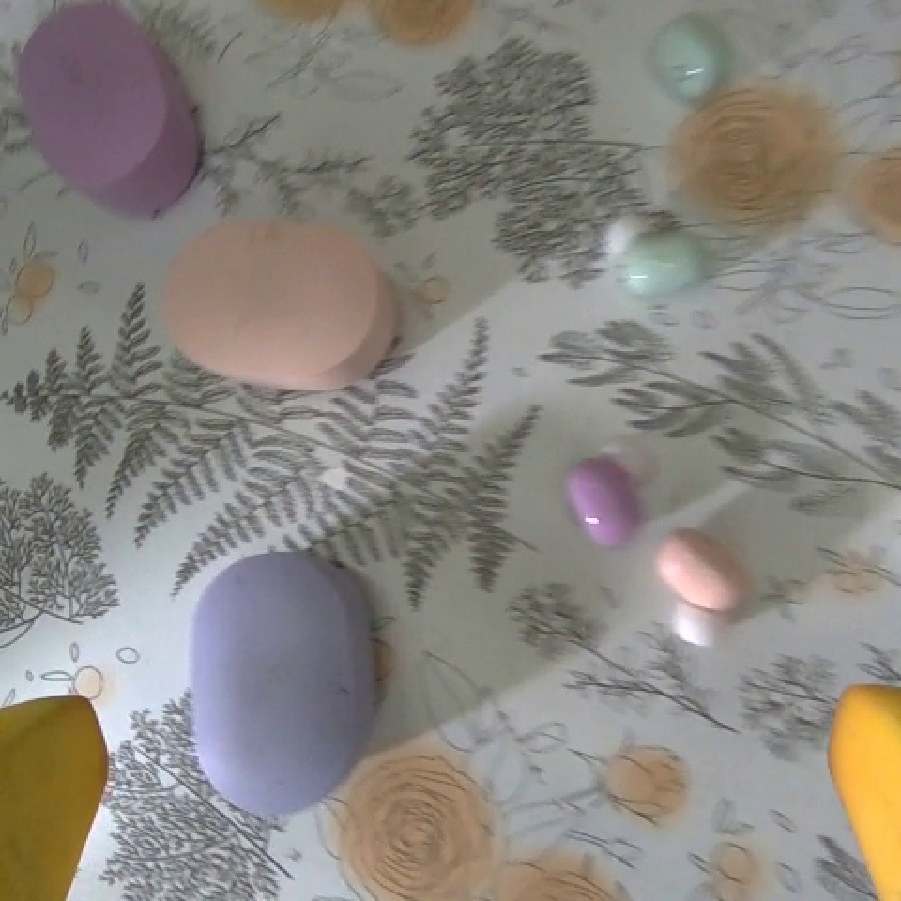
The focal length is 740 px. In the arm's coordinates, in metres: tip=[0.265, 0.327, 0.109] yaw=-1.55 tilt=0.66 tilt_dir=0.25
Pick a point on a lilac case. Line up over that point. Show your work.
Lilac case: at (282, 680)
Going straight down, the gripper lands at: (530, 667)
Offset right in the picture ~ -0.054 m
Offset up in the picture ~ 0.000 m
Picture right, in the arm's axes = (cos(yaw), sin(yaw)) = (cos(-1.55), sin(-1.55)) = (0.021, -1.000)
Picture up, in the arm's axes = (-sin(yaw), cos(yaw)) = (1.000, 0.021)
Move = offset right * picture right + offset up * picture up = -0.054 * (0.021, -1.000) + 0.000 * (1.000, 0.021) = (-0.001, 0.054) m
New position = tip + move = (0.265, 0.327) + (-0.001, 0.054) = (0.264, 0.381) m
Length of the move = sqrt((-0.001)**2 + 0.054**2) = 0.054 m
Lined up before the move (within 0.02 m)? 0.054 >= 0.02, so no
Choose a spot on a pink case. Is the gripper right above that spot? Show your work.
Pink case: at (280, 303)
Going straight down, the gripper lands at: (530, 667)
Offset right in the picture ~ -0.055 m
Offset up in the picture ~ 0.089 m
Picture right, in the arm's axes = (cos(yaw), sin(yaw)) = (cos(-1.55), sin(-1.55)) = (0.021, -1.000)
Picture up, in the arm's axes = (-sin(yaw), cos(yaw)) = (1.000, 0.021)
Move = offset right * picture right + offset up * picture up = -0.055 * (0.021, -1.000) + 0.089 * (1.000, 0.021) = (0.088, 0.057) m
New position = tip + move = (0.265, 0.327) + (0.088, 0.057) = (0.353, 0.384) m
Length of the move = sqrt(0.088**2 + 0.057**2) = 0.105 m
Lined up (within 0.02 m)? 0.105 >= 0.02, so no
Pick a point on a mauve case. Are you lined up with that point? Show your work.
Mauve case: at (109, 104)
Going straight down, the gripper lands at: (530, 667)
Offset right in the picture ~ -0.106 m
Offset up in the picture ~ 0.151 m
Picture right, in the arm's axes = (cos(yaw), sin(yaw)) = (cos(-1.55), sin(-1.55)) = (0.021, -1.000)
Picture up, in the arm's axes = (-sin(yaw), cos(yaw)) = (1.000, 0.021)
Move = offset right * picture right + offset up * picture up = -0.106 * (0.021, -1.000) + 0.151 * (1.000, 0.021) = (0.149, 0.109) m
New position = tip + move = (0.265, 0.327) + (0.149, 0.109) = (0.414, 0.436) m
Length of the move = sqrt(0.149**2 + 0.109**2) = 0.185 m
Lined up (within 0.02 m)? 0.185 >= 0.02, so no
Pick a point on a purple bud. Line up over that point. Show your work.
Purple bud: at (605, 498)
Going straight down, the gripper lands at: (530, 667)
Offset right in the picture ~ 0.021 m
Offset up in the picture ~ 0.040 m
Picture right, in the arm's axes = (cos(yaw), sin(yaw)) = (cos(-1.55), sin(-1.55)) = (0.021, -1.000)
Picture up, in the arm's axes = (-sin(yaw), cos(yaw)) = (1.000, 0.021)
Move = offset right * picture right + offset up * picture up = 0.021 * (0.021, -1.000) + 0.040 * (1.000, 0.021) = (0.040, -0.020) m
New position = tip + move = (0.265, 0.327) + (0.040, -0.020) = (0.305, 0.307) m
Length of the move = sqrt(0.040**2 + (-0.020)**2) = 0.045 m
Lined up before the move (within 0.02 m)? 0.045 >= 0.02, so no
